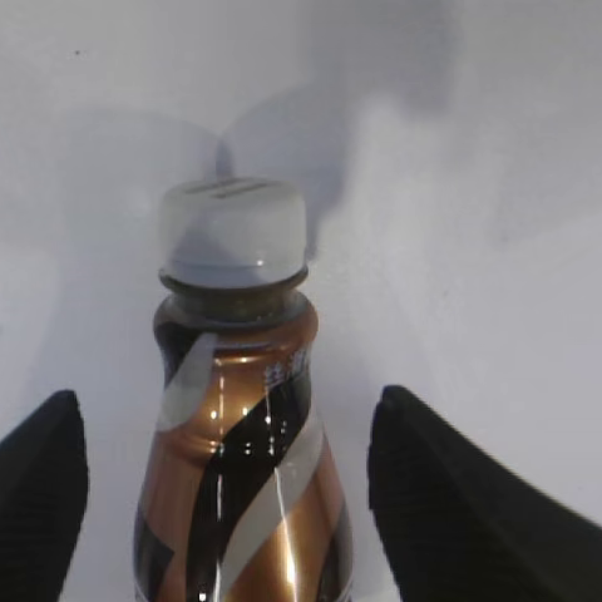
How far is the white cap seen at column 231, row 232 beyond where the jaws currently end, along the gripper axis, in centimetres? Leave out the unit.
1.4
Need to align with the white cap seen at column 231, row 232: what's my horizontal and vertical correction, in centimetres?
0.2 to the right and 3.1 up
